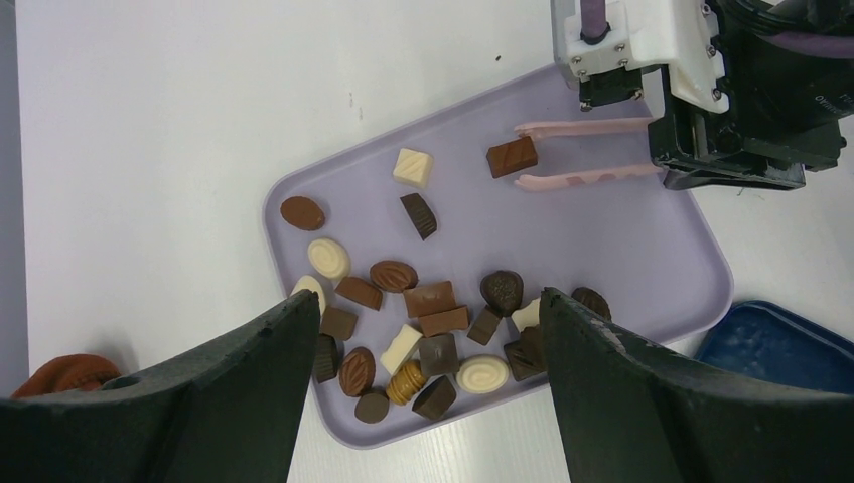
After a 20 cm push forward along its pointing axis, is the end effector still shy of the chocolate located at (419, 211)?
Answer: No
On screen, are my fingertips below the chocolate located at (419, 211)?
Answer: Yes
